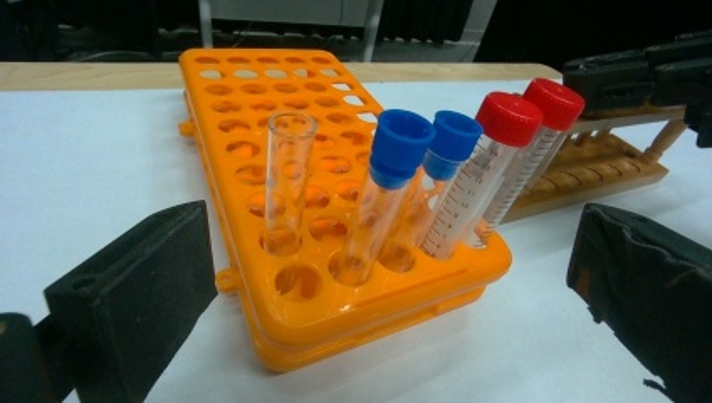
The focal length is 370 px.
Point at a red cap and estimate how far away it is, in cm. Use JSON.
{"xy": [556, 99], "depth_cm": 12.7}
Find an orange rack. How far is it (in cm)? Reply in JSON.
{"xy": [314, 316], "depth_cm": 13.3}
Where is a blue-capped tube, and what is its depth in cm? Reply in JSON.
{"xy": [403, 135], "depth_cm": 10.6}
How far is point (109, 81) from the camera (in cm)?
33.8
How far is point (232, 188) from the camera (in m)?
0.17
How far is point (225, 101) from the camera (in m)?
0.23
